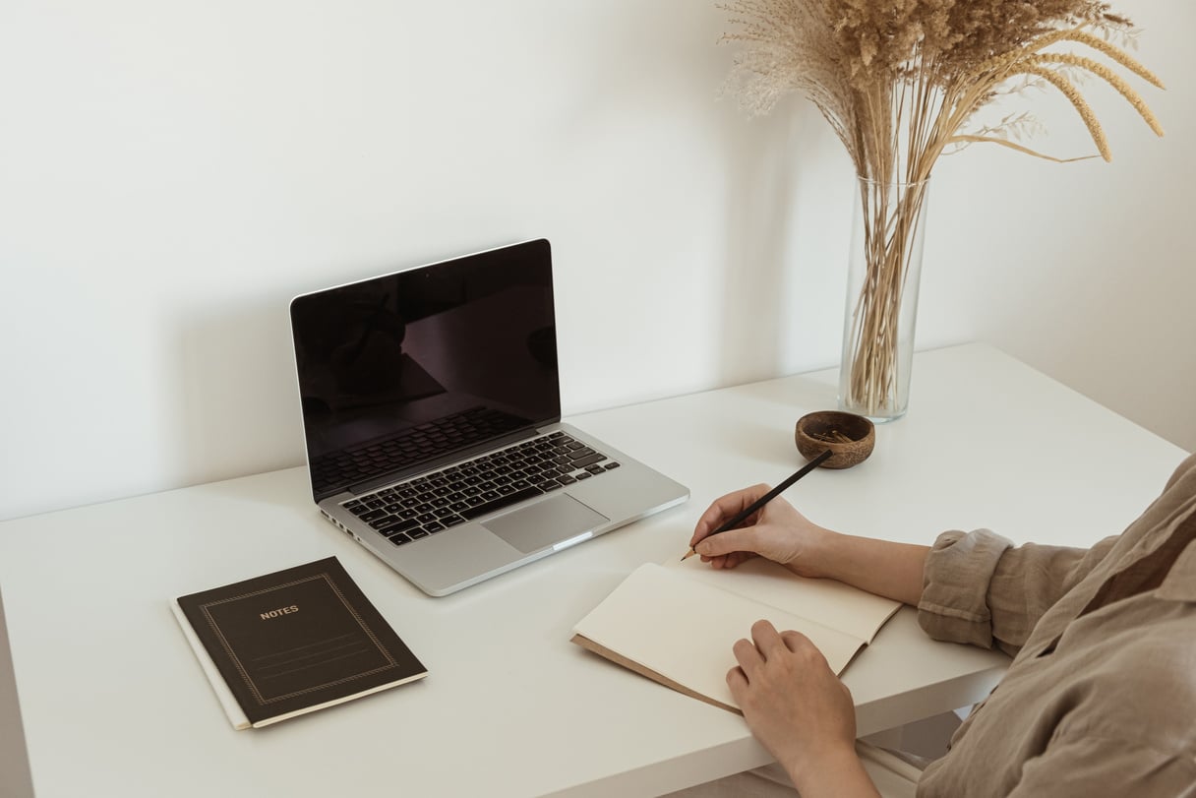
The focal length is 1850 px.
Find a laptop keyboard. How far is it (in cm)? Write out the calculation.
Pixel: (479, 487)
Opposite edges: (364, 521), (603, 454)
Span in the image = sqrt((603 - 364)^2 + (521 - 454)^2) = 248 px
Actual span: about 25.2 cm
Depth = focal length * actual span / span in the image = 1850 * 25.2 / 248 = 188.0 cm
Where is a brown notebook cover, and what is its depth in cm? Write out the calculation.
Pixel: (295, 642)
Opposite edges: (186, 630), (422, 665)
Span in the image = sqrt((422 - 186)^2 + (665 - 630)^2) = 239 px
Actual span: about 21.2 cm
Depth = focal length * actual span / span in the image = 1850 * 21.2 / 239 = 164.1 cm
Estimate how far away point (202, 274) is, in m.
1.830
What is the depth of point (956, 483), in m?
1.922
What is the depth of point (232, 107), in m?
1.780
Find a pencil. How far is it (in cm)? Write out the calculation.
Pixel: (764, 499)
Opposite edges: (682, 559), (830, 451)
Span in the image = sqrt((830 - 682)^2 + (559 - 451)^2) = 183 px
Actual span: about 17.7 cm
Depth = focal length * actual span / span in the image = 1850 * 17.7 / 183 = 178.9 cm
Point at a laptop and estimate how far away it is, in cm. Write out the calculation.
Pixel: (455, 422)
Opposite edges: (330, 289), (570, 544)
Span in the image = sqrt((570 - 330)^2 + (544 - 289)^2) = 350 px
Actual span: about 35.4 cm
Depth = focal length * actual span / span in the image = 1850 * 35.4 / 350 = 187.1 cm
